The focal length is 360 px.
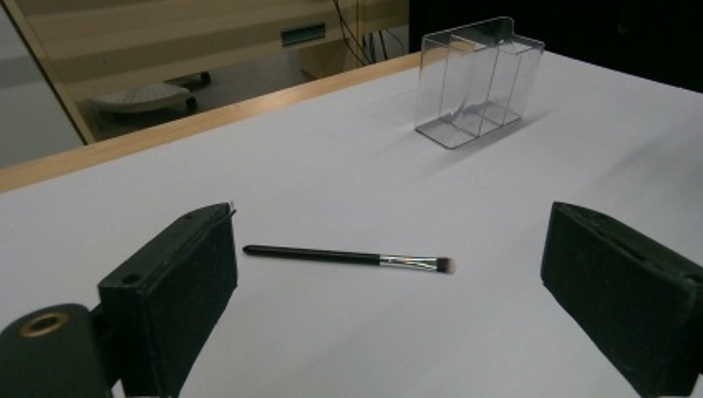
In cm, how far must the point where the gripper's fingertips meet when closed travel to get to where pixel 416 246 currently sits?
16.7

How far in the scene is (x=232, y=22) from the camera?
4.458 feet

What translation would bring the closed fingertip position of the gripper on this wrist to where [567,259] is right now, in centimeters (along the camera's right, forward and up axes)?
(4.0, -3.1, -0.7)

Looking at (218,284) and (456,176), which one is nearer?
(218,284)

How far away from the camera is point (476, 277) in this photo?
249 millimetres

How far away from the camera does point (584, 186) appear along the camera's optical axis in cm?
32.4

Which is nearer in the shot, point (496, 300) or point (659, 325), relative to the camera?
point (659, 325)

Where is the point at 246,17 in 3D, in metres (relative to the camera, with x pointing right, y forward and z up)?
(-0.406, 1.375, 0.696)

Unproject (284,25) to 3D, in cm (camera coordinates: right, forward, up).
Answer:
(-27.9, 147.8, 71.3)

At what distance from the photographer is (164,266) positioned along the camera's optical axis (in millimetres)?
65

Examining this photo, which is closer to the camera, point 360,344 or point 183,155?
point 360,344

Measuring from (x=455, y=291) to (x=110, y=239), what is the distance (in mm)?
268

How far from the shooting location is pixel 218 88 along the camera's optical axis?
2.011m

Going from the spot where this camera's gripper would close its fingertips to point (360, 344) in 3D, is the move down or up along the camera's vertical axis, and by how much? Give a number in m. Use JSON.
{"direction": "down", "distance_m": 0.079}

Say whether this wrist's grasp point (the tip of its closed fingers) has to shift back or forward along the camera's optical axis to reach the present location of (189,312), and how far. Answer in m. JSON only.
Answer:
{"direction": "back", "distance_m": 0.041}

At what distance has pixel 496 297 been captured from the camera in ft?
0.776

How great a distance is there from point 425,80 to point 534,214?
167 millimetres

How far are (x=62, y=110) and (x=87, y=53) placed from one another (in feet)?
0.661

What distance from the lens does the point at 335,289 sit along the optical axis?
0.804 feet

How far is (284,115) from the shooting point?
1.457 feet

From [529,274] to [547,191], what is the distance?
104 mm

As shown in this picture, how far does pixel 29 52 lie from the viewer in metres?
1.053

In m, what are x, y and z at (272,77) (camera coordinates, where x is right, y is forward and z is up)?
(-0.468, 2.121, 0.717)

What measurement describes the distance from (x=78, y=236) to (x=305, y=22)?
1.456m

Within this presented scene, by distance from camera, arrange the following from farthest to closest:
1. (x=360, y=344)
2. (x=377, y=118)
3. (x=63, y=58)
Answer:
1. (x=63, y=58)
2. (x=377, y=118)
3. (x=360, y=344)

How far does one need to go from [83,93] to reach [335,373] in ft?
4.645

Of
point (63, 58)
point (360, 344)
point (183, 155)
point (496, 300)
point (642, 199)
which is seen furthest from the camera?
point (63, 58)
